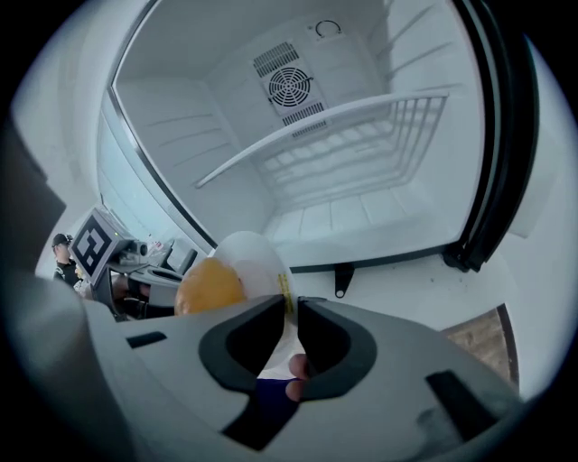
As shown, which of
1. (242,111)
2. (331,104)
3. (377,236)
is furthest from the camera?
(242,111)

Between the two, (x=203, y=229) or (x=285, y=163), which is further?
(x=285, y=163)

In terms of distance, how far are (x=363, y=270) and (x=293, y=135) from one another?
0.299 meters

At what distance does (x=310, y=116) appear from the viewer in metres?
0.110

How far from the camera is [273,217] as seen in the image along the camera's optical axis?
350mm

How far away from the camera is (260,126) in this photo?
10.31 inches

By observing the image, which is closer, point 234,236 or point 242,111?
point 234,236

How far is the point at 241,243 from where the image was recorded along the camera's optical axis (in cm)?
14.3

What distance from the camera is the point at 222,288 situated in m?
0.118

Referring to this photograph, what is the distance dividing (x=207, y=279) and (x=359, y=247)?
19.5cm

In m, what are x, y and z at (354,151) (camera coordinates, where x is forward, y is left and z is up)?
(0.256, -0.141, 0.167)

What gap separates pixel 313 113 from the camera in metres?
0.226

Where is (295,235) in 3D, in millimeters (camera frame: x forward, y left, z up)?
(263, -12, -14)

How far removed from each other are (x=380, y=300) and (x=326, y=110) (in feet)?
0.777

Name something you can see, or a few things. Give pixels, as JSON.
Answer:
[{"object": "white wire shelf", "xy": [352, 145]}, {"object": "round slatted fan", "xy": [289, 87]}]

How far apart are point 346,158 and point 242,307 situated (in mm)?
324

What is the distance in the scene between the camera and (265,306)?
0.274 feet

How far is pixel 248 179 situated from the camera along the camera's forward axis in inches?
12.16
